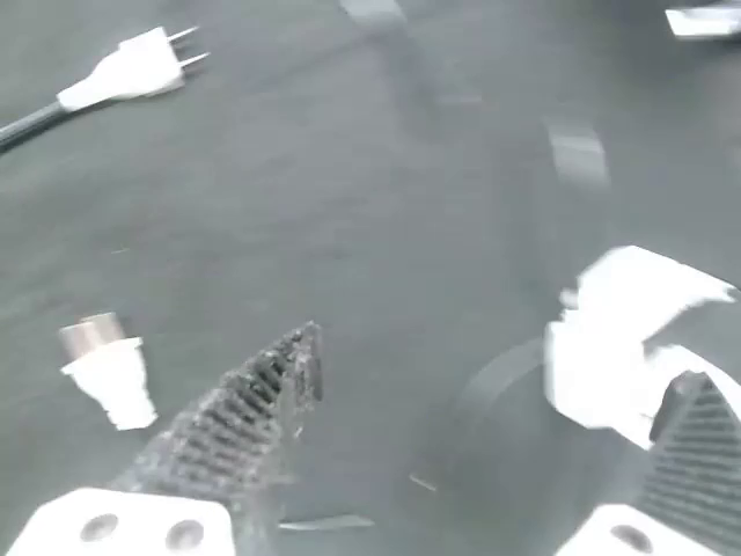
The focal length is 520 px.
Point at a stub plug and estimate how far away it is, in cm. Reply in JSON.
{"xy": [110, 377], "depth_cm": 24.9}
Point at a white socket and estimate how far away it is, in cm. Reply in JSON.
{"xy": [625, 348], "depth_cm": 30.6}
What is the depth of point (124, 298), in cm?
25.4
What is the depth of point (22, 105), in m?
0.251
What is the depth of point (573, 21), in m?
0.324
